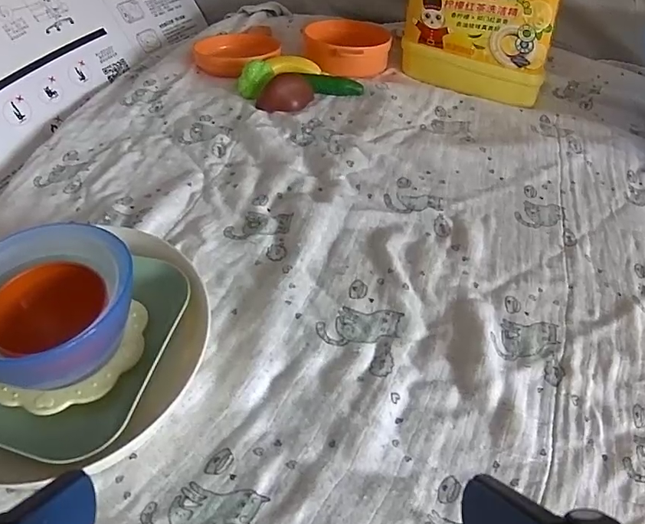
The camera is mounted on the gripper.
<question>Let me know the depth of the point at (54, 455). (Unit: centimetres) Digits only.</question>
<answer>23.4</answer>
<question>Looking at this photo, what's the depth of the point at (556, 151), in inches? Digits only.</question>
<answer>18.8</answer>
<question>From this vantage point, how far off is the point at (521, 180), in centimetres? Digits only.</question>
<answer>44.4</answer>
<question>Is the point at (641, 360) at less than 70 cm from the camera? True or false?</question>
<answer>True.</answer>
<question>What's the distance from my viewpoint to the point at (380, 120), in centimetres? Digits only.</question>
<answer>49.0</answer>
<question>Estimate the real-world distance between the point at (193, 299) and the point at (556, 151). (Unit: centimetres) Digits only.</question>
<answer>35.2</answer>
